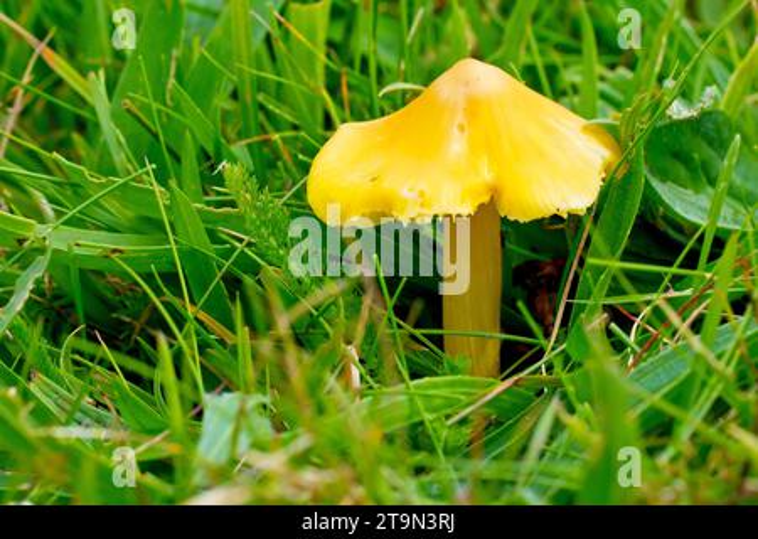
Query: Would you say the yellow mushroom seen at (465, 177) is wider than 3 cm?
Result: yes
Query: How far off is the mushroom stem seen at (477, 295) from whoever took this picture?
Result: 25.0 cm
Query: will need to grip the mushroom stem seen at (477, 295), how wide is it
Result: 0.8 cm
